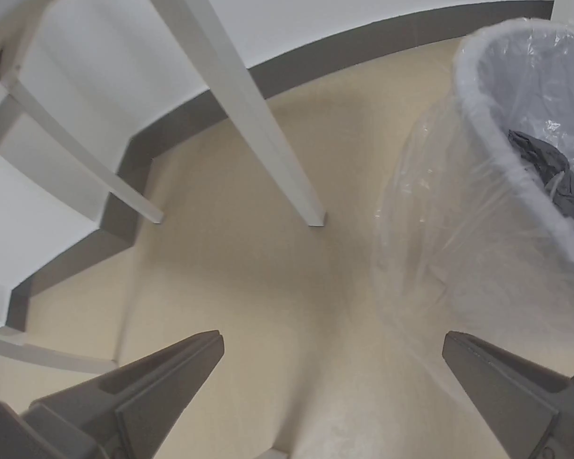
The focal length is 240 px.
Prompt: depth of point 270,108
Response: 554 millimeters

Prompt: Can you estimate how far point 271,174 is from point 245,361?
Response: 253 millimeters

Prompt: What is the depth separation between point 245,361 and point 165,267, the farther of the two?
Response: 137 millimeters

